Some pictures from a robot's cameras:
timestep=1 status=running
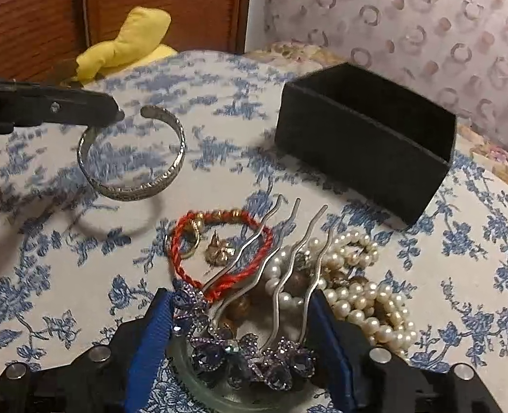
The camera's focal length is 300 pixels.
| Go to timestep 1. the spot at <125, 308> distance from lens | 5.1 inches |
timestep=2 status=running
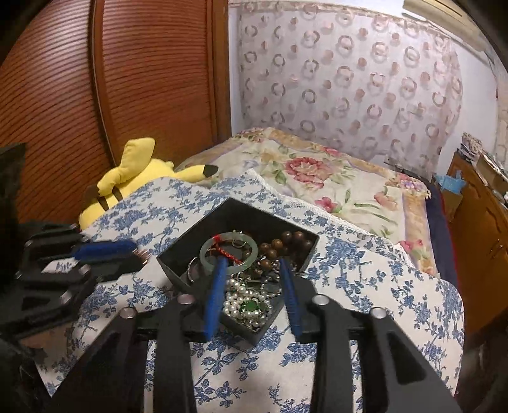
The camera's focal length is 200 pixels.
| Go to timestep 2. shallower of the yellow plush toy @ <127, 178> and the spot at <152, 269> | the spot at <152, 269> |
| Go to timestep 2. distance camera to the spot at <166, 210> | 13.0 inches |
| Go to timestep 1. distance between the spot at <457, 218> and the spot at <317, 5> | 81.6 inches |
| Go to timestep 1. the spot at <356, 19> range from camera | 64.4 inches |
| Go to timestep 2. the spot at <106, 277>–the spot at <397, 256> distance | 28.0 inches |
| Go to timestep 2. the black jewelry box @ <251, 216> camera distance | 9.9 inches |
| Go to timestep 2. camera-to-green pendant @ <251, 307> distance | 7.3 inches |
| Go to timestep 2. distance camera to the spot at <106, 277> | 4.1 inches |
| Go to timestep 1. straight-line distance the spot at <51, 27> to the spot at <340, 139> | 32.0 inches |
